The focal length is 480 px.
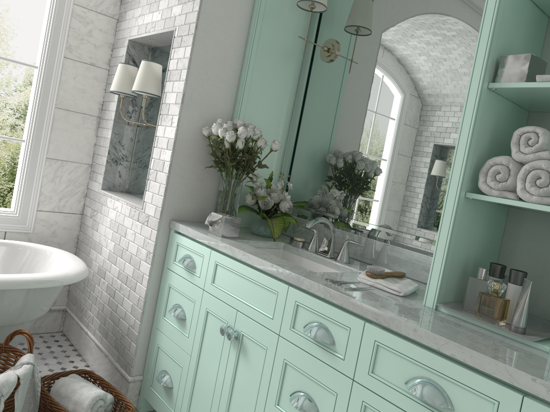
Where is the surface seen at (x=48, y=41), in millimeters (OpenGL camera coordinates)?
(-1575, 1004, -3303)

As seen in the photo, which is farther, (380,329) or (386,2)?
(386,2)

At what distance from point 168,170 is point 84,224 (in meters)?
1.28

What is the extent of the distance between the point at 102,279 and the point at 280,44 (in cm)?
195

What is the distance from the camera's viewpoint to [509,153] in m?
1.97

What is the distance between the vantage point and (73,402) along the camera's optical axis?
7.28ft

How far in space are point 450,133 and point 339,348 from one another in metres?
1.18

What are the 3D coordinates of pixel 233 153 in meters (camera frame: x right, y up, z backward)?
(-0.22, 0.18, -2.60)

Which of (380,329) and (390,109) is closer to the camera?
(380,329)

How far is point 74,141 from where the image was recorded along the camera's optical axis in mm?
3518

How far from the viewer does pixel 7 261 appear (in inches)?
120

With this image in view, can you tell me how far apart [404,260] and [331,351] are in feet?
2.63

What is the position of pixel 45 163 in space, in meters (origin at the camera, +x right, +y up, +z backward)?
(-1.64, 0.16, -3.41)

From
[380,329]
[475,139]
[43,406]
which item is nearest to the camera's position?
[380,329]

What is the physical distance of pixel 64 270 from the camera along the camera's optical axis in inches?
106

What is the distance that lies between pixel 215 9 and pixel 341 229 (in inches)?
57.3

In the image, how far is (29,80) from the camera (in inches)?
308

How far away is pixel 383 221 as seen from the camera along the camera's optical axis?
8.25 ft

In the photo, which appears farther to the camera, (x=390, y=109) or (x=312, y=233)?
(x=312, y=233)

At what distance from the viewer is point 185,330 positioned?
251cm

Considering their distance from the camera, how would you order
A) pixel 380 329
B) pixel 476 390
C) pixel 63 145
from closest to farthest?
1. pixel 476 390
2. pixel 380 329
3. pixel 63 145

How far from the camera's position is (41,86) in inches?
131

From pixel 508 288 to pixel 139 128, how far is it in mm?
2674
